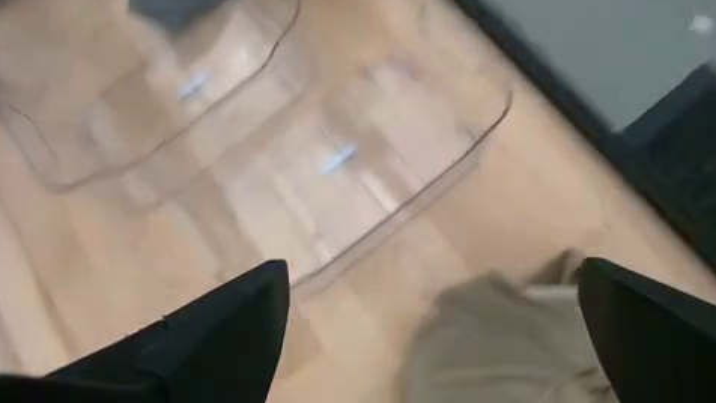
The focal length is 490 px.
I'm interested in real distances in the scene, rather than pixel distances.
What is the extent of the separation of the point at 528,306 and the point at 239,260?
25.9cm

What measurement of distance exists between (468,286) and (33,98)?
50.3 cm

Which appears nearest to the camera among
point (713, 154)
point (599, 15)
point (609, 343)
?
point (609, 343)

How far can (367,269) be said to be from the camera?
435 mm

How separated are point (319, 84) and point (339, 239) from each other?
0.162 metres

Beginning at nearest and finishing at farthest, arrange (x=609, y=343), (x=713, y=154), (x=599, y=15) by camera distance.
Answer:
1. (x=609, y=343)
2. (x=713, y=154)
3. (x=599, y=15)

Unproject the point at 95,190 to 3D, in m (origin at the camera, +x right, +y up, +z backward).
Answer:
(-0.264, 0.011, -0.501)

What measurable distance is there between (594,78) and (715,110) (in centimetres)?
10.6

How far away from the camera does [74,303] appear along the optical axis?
471 mm

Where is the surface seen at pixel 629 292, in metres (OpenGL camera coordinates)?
(0.049, -0.016, -0.084)

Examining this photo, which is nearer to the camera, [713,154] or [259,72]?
[713,154]

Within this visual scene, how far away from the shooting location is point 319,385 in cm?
41.4

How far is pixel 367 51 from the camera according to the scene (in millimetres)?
496

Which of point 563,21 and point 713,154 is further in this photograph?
point 563,21

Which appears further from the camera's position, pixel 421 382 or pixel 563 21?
pixel 563 21

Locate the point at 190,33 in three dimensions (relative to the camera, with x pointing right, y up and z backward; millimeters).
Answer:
(-182, 183, -536)

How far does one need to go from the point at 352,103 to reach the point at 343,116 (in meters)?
0.017

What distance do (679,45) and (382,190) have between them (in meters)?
0.316

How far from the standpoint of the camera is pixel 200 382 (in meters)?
0.068

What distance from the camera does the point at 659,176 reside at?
0.402 m

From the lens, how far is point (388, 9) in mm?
505

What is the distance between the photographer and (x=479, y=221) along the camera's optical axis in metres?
0.430

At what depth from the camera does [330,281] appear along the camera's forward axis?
43.8 centimetres
